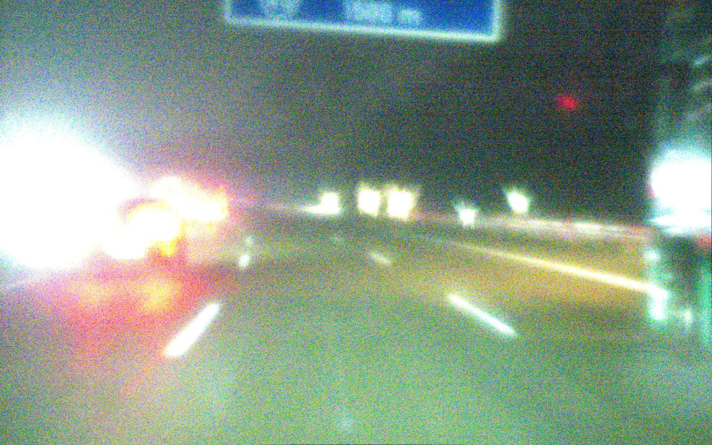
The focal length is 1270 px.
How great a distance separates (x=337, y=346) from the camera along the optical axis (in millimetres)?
13490

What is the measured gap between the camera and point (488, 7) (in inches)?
1182

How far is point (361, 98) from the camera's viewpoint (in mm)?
30101

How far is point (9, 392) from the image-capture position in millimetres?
10110

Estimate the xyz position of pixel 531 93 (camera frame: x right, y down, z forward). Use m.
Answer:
(4.23, -2.93, 30.12)

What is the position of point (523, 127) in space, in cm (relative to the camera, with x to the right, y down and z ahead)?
(404, -214, 3027)

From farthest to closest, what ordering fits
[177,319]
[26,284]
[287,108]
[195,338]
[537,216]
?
[537,216] → [287,108] → [26,284] → [177,319] → [195,338]

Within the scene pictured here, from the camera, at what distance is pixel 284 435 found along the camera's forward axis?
8.40 m

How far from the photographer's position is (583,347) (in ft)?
42.7

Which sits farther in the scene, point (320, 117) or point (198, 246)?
point (320, 117)

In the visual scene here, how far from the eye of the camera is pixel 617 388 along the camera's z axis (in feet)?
34.2

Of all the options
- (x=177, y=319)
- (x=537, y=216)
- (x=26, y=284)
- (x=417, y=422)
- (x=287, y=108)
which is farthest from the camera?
(x=537, y=216)

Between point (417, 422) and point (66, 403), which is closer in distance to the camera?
point (417, 422)

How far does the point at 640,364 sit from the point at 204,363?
409 cm

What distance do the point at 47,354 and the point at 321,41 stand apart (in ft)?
59.5

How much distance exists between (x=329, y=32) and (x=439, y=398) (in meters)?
20.8

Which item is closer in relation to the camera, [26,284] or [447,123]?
[26,284]

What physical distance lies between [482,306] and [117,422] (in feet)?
32.8

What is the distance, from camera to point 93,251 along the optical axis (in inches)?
941

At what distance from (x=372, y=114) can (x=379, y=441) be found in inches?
882

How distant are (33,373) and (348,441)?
431 centimetres

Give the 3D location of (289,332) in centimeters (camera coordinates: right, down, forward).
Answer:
(-76, 134, 1503)

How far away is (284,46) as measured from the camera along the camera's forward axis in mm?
29853
